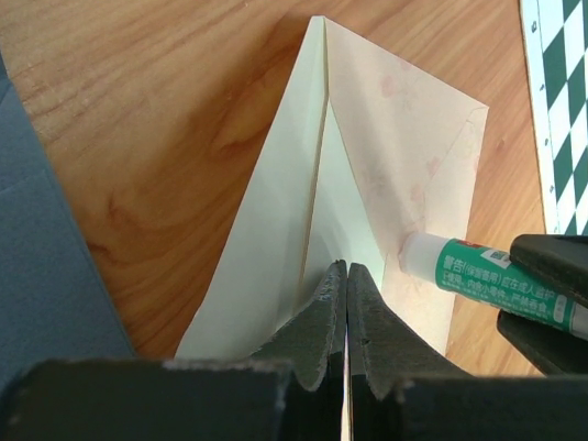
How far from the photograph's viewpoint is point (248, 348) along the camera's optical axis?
132mm

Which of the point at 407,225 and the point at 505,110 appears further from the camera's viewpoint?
the point at 505,110

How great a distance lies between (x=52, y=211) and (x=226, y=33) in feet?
0.177

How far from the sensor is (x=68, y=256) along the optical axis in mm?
96

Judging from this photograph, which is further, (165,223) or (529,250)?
(529,250)

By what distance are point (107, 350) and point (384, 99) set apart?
0.357ft

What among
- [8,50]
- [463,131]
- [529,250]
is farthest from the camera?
[463,131]

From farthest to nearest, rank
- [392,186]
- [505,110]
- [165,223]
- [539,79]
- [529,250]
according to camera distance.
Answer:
[539,79], [505,110], [392,186], [529,250], [165,223]

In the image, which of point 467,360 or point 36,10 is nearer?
point 36,10

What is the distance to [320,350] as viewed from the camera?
0.271 ft

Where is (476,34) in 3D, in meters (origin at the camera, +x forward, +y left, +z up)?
(0.194, -0.078, 0.079)

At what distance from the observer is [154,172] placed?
0.105 metres

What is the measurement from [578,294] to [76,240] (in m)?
0.122

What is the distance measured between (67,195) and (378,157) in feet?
0.317

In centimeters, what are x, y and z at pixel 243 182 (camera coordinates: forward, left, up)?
(12.2, 1.2, 1.0)

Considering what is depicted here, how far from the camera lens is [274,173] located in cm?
12.8

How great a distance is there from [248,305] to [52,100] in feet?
0.220

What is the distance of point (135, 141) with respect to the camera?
0.332ft

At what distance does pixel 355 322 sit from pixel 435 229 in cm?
10.9

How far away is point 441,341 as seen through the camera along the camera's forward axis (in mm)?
216

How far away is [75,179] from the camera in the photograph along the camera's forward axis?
0.095 meters

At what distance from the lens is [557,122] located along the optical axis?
28.2 cm

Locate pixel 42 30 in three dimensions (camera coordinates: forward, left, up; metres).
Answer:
(0.087, 0.043, 0.033)
